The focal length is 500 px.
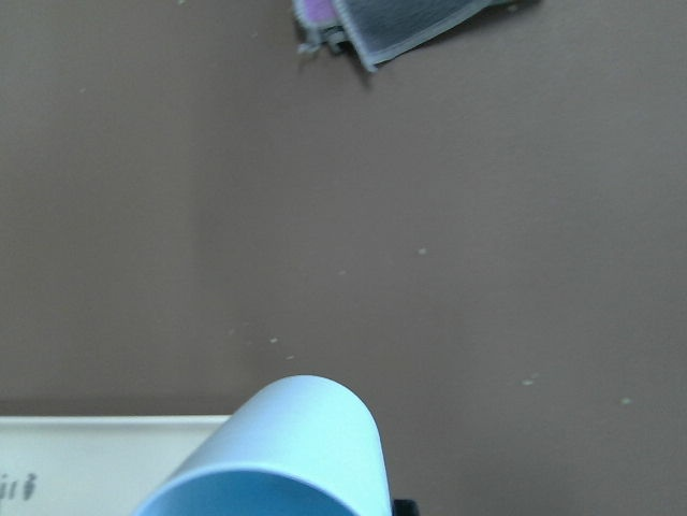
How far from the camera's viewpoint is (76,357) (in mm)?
290

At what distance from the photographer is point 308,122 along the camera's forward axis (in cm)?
26.7

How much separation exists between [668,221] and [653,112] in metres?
0.053

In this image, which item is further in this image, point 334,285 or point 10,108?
point 10,108

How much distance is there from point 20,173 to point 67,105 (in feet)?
0.165

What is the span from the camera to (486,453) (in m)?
0.247

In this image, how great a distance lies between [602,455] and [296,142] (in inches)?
8.61

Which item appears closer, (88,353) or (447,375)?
(447,375)

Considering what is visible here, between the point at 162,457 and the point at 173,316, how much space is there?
7.9 cm

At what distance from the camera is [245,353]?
271 mm

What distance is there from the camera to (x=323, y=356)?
26.3 cm

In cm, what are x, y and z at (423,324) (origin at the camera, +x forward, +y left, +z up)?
(25.4, -4.0, -3.5)

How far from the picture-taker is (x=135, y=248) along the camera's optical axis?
0.934 feet

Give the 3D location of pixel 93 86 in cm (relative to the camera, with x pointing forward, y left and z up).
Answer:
(29.1, 14.7, 10.0)

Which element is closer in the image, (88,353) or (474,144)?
(474,144)

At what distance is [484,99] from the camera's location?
0.820ft

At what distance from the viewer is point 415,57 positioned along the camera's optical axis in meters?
0.257

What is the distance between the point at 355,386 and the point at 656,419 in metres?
0.144

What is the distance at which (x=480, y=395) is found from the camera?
248mm

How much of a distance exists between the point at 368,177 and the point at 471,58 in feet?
0.259

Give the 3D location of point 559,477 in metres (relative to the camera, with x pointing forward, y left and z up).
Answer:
(0.241, -0.104, -0.107)
